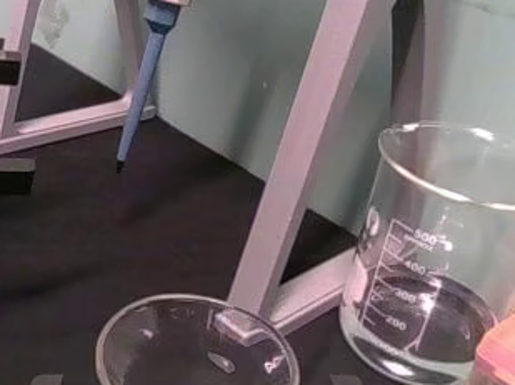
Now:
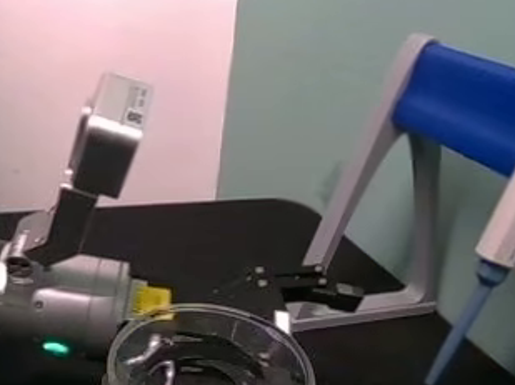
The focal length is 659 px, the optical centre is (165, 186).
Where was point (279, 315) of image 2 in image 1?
out of view
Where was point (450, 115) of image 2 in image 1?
out of view
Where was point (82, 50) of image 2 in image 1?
out of view
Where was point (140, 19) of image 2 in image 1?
out of view
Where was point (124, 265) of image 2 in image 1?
out of view
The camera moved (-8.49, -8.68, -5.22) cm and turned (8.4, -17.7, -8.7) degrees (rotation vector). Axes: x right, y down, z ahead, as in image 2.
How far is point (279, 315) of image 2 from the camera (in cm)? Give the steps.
In image 1: out of view, so can't triangulate
Estimated depth ~ 38.8 cm
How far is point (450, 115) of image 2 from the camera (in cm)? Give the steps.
In image 1: out of view, so can't triangulate
Estimated depth ~ 48.5 cm
